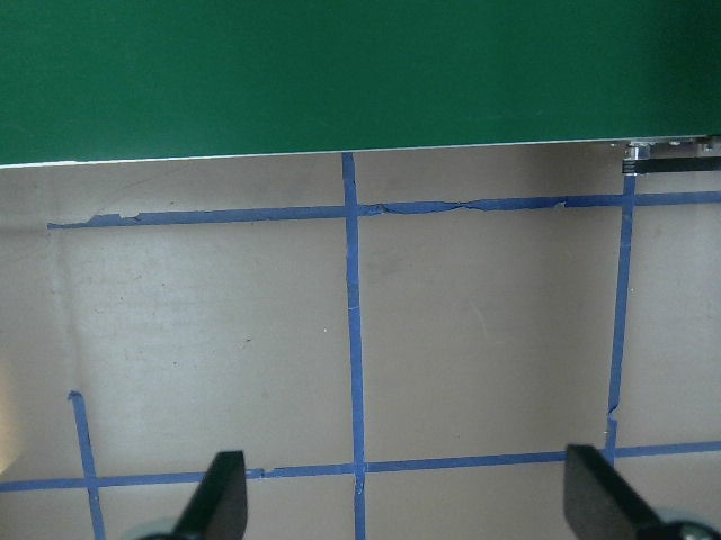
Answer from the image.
Which has the lower depth value, the surface at <51, 515> or the surface at <397, 100>?
(1) the surface at <397, 100>
(2) the surface at <51, 515>
1

Is distance camera to the surface at <516, 277> smaller than 60 centimeters?
(1) No
(2) Yes
2

I want the one farther from the camera, the surface at <241, 482> or the surface at <359, 37>.
(1) the surface at <359, 37>
(2) the surface at <241, 482>
1

If you measured from the camera, would the surface at <388, 169> or the surface at <242, 91> be closer?
(1) the surface at <242, 91>
(2) the surface at <388, 169>
1

Find the distance between the surface at <516, 277> and the surface at <241, 482>.
(1) 35.9 centimeters
(2) 18.0 centimeters
1

How far is the surface at <397, 100> away from the surface at <388, 169>?
(1) 13.8 centimeters
(2) 8.6 centimeters
2

Q: distance between the surface at <242, 91> and the surface at <359, 37>?
(1) 4.3 centimeters
(2) 8.5 centimeters
2

